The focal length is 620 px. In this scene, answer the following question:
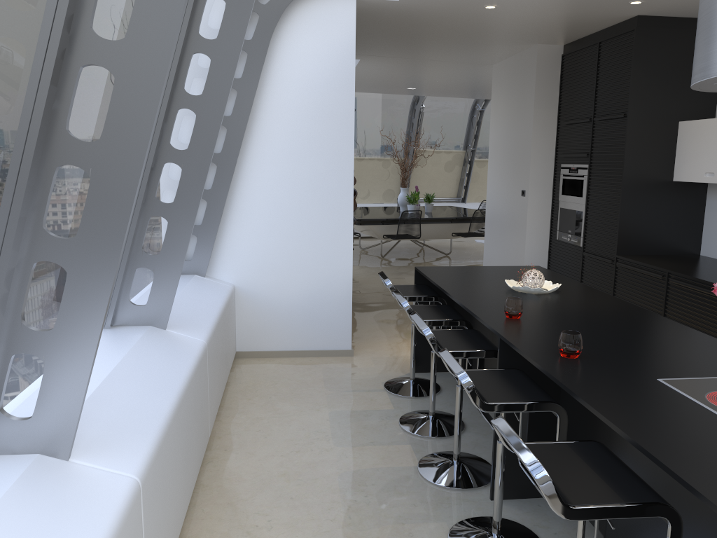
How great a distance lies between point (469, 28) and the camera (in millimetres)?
5856

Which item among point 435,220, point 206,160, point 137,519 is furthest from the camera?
point 435,220

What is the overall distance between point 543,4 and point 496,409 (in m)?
3.79

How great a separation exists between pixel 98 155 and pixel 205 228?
316 cm

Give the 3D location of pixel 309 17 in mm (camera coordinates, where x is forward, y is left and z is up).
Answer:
(4837, 385, 1961)

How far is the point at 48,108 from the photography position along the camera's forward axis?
176cm

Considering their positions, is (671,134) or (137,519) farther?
(671,134)

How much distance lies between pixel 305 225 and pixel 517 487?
9.09 ft

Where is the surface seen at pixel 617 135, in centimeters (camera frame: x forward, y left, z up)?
(556, -232, 119)

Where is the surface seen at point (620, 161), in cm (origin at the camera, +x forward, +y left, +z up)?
(550, -232, 95)

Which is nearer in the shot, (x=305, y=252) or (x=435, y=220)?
(x=305, y=252)

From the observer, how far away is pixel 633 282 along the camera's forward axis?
5.32 metres

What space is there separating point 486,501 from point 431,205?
8440 millimetres

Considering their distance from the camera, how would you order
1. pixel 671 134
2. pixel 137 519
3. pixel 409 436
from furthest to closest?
pixel 671 134 > pixel 409 436 > pixel 137 519

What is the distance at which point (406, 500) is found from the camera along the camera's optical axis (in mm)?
3078

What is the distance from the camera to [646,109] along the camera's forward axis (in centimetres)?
538

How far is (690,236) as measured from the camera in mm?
5633

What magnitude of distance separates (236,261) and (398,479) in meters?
2.49

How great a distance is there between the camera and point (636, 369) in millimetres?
2464

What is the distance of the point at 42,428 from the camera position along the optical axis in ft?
6.36

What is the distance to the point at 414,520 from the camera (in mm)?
2910

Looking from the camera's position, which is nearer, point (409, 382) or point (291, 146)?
point (409, 382)

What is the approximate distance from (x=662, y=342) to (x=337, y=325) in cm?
291
